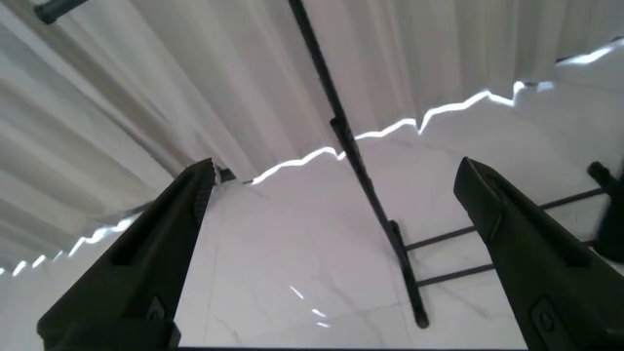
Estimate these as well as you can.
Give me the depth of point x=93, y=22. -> It's 108.8 cm away.
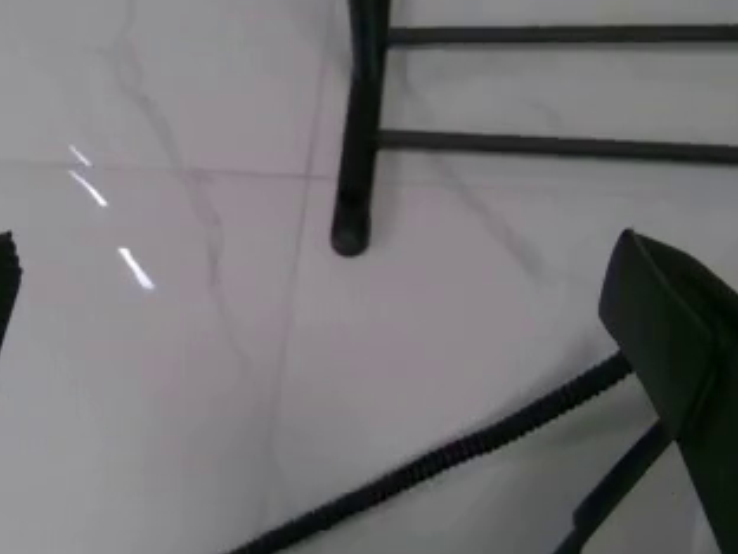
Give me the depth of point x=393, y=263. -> It's 83.2 cm away.
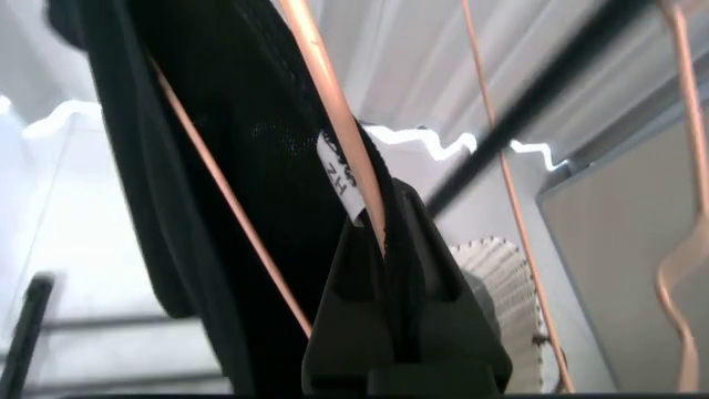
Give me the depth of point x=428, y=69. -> It's 111.5 cm away.
